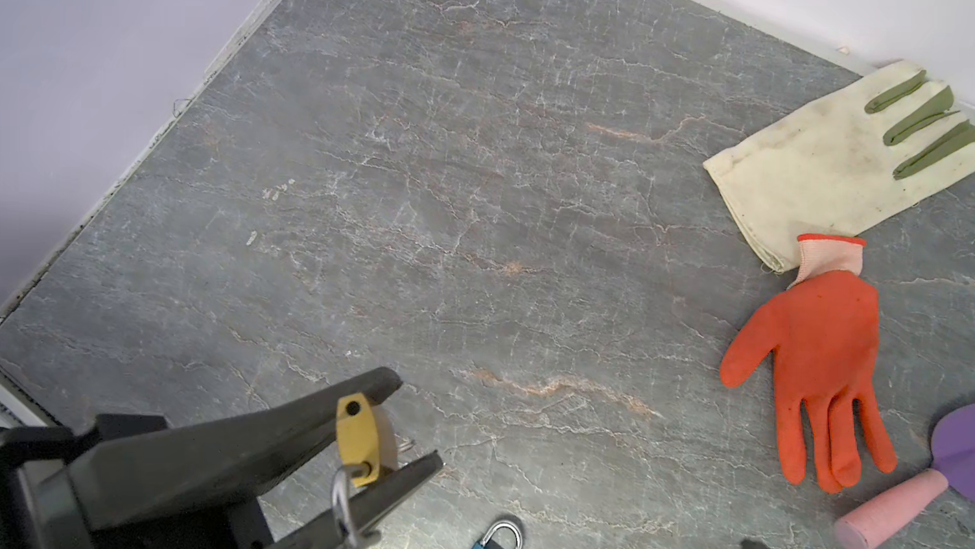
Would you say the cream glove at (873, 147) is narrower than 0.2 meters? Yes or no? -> Yes.
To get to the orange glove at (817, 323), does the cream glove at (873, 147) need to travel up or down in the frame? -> Down.
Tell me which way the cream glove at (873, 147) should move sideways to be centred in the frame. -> Left.
